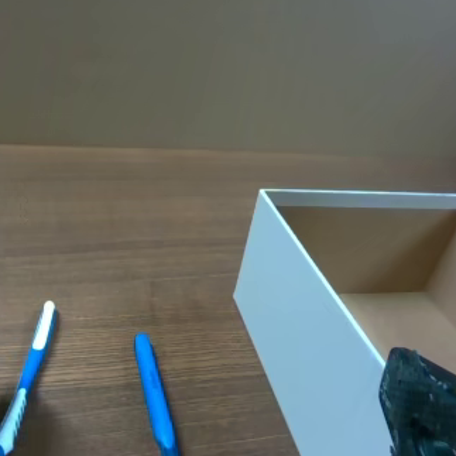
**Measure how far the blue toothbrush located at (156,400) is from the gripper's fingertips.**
approx 19.5 cm

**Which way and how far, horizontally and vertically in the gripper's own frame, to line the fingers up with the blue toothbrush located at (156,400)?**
0.5 cm to the left and 15.0 cm down

